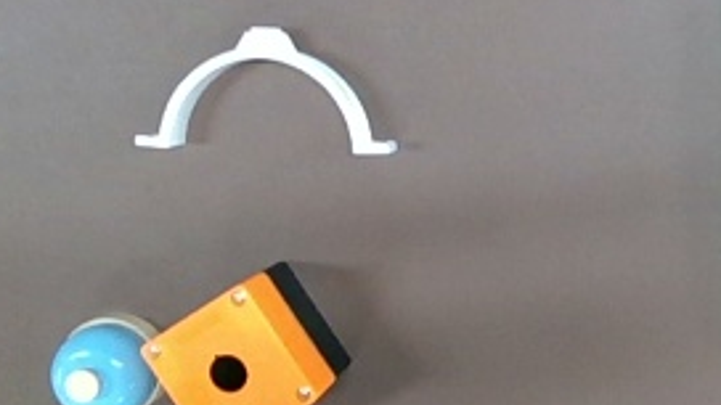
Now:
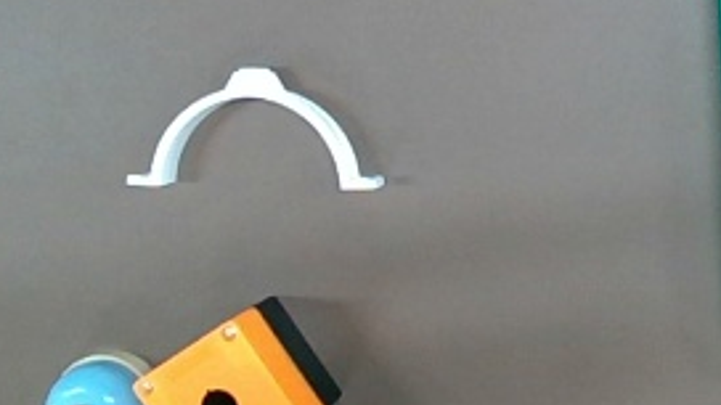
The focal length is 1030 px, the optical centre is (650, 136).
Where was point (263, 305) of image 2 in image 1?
[273, 270]
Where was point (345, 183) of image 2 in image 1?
[358, 148]
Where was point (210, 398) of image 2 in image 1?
[219, 363]
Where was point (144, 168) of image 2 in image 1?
[152, 128]
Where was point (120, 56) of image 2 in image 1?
[129, 14]
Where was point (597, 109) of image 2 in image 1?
[616, 76]
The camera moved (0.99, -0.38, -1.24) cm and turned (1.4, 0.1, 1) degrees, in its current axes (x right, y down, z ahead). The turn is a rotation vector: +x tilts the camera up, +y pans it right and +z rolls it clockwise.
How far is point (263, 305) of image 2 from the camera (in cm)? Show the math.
Match in image 1: (273, 270)
Lens distortion: small
With the camera's turn undone = (273, 270) rotated by (-1.4, -0.1, -1) degrees = (272, 302)
Shift in x = 272 − 263 = 9 px, too small to triangulate
Depth by eye ≈ 62.2 cm
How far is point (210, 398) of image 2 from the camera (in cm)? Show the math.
Match in image 1: (219, 363)
Lens distortion: small
With the camera's turn undone = (219, 363) rotated by (-1.4, -0.1, -1) degrees = (219, 397)
Shift in x = 219 − 210 = 9 px, too small to triangulate
Depth by eye ≈ 57.7 cm
